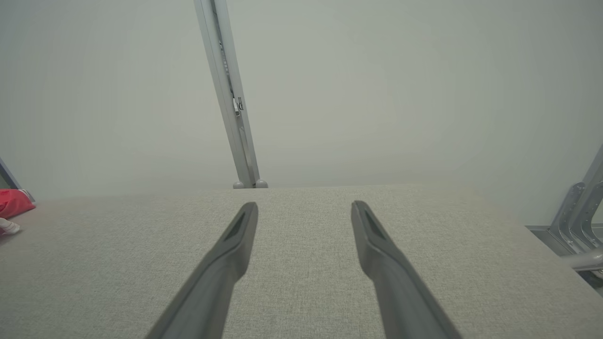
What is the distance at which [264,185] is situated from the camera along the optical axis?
2.582 feet

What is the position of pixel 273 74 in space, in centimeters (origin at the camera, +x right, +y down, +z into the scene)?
(-7.3, -29.9, 61.4)

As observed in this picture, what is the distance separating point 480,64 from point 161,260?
763mm

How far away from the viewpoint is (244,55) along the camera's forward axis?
1.965ft

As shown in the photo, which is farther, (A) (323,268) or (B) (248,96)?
(B) (248,96)

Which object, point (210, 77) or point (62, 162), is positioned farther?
point (62, 162)

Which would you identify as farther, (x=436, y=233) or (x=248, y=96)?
(x=248, y=96)

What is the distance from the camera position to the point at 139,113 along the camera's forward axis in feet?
2.29

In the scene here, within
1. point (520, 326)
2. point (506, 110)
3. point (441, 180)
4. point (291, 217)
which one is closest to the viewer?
point (520, 326)

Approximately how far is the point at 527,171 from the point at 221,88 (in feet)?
2.96

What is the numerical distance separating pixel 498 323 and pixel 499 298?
1.22 inches

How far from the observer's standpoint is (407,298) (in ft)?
0.21

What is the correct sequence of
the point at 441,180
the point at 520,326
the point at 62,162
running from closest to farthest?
the point at 520,326 < the point at 441,180 < the point at 62,162

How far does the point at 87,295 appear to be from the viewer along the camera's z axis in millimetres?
255

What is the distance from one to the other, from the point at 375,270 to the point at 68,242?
47.4 cm

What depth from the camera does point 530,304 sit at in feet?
0.71

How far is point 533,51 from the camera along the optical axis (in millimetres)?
510

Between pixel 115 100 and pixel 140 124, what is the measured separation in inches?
3.59

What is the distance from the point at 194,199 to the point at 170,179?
1.452ft

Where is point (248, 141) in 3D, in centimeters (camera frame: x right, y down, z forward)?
(-16.3, -14.4, 71.6)

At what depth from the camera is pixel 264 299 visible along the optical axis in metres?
0.24

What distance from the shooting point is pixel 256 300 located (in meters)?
0.24

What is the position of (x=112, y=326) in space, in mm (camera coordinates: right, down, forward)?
(-187, 138, 222)
